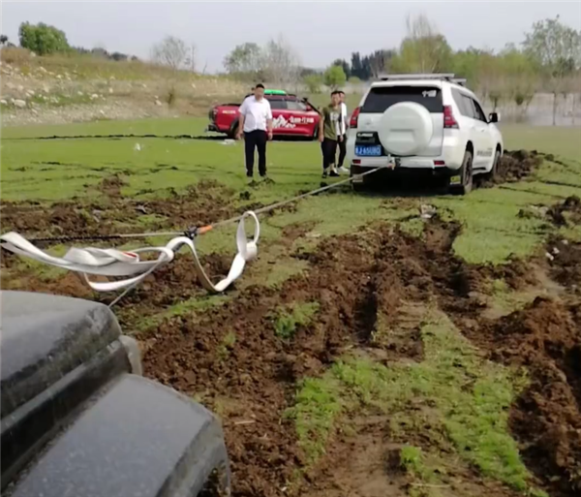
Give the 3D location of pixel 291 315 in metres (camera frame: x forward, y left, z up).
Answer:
(6.01, -0.01, -0.50)

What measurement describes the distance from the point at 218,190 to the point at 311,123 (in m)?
14.9

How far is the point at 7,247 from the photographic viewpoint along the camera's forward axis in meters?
3.71

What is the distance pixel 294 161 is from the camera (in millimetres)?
19000

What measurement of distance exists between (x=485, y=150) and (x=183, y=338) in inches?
391

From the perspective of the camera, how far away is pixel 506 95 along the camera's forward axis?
5972 centimetres

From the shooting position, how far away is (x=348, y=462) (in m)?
3.91

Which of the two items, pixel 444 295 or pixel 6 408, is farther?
pixel 444 295

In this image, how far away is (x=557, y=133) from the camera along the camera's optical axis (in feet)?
107

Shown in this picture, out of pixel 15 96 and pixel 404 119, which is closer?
pixel 404 119

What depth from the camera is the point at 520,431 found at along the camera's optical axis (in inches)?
164

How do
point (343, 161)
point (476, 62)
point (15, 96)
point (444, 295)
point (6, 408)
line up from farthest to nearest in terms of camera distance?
point (476, 62) > point (15, 96) > point (343, 161) > point (444, 295) > point (6, 408)

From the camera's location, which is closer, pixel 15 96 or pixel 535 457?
pixel 535 457

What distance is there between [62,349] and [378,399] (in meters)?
3.06

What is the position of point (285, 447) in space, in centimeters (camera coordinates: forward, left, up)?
(397, 3, -97)

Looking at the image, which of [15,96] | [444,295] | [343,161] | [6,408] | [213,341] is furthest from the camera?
[15,96]

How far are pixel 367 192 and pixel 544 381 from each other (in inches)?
340

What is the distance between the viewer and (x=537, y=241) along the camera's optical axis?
8.89 m

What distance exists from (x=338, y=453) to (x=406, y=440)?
0.36m

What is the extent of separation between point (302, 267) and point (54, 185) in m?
7.27

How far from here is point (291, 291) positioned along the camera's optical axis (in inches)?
265

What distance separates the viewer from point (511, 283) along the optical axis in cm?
704

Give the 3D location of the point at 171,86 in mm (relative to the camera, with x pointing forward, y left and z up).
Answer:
(53156, 7781, 10608)
